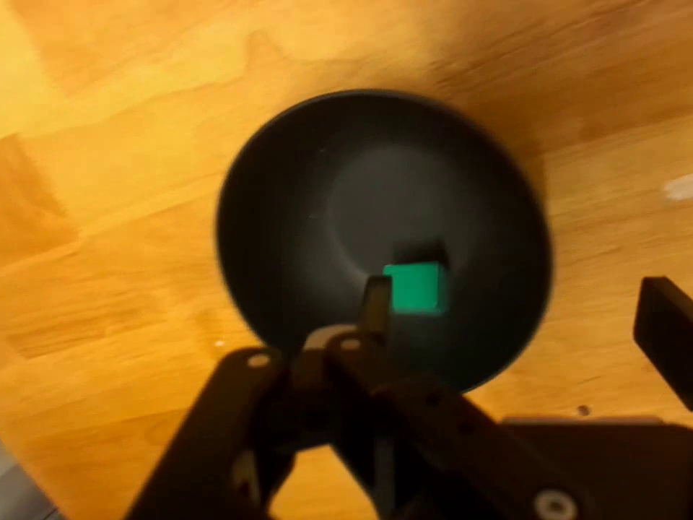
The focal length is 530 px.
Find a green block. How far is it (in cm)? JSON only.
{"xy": [418, 288], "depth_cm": 31.2}
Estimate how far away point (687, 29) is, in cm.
24.9
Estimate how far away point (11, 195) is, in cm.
36.7
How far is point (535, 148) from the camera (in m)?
0.286
